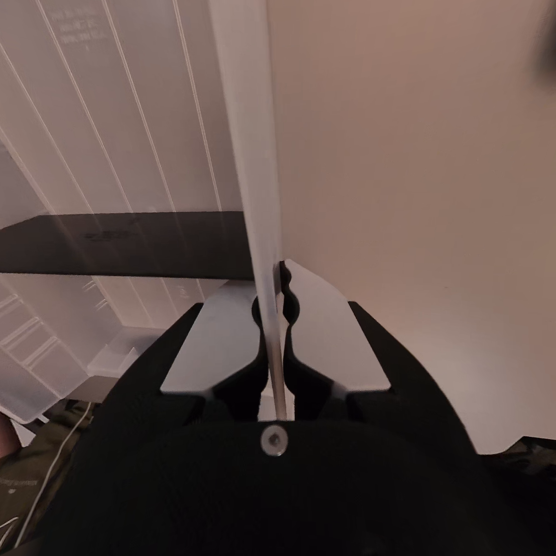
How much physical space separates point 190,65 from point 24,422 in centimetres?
27.3

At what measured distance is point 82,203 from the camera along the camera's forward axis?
172 millimetres

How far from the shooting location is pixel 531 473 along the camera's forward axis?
137.2 cm

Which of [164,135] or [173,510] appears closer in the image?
[173,510]

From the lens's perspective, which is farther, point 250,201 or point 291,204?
point 291,204

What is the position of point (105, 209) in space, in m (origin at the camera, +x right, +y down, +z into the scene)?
(-0.127, -0.050, 0.172)

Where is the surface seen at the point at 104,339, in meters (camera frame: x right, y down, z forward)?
(-0.173, 0.061, 0.233)

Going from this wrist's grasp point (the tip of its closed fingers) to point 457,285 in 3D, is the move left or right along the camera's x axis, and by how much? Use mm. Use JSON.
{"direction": "right", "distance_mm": 130}

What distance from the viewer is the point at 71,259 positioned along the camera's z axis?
4.43 inches

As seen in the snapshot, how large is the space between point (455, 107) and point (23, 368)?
0.32m

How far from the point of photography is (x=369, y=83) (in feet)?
0.37

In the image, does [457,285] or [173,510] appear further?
[457,285]

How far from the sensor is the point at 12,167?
0.16 m

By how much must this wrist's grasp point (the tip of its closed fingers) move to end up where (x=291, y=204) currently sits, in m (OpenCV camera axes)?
(0.010, -0.041, 0.008)

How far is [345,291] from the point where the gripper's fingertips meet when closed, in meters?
0.07

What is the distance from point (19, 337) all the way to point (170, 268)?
0.17 meters

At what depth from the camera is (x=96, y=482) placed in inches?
1.85

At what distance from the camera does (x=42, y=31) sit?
0.389 ft

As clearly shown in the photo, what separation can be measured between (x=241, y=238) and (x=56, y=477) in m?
0.59

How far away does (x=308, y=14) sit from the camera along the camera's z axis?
0.10 m

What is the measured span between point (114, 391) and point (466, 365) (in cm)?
27.0

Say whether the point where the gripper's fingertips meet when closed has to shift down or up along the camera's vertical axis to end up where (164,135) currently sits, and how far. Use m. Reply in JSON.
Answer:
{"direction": "up", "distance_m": 0.077}

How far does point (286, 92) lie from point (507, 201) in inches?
5.37

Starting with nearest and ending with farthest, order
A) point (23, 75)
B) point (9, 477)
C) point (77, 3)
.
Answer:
1. point (77, 3)
2. point (23, 75)
3. point (9, 477)

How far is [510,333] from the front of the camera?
0.18 m

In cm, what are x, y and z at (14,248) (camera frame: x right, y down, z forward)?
(-14.3, -1.6, 12.7)

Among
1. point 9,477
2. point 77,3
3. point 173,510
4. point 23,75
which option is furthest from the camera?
point 9,477
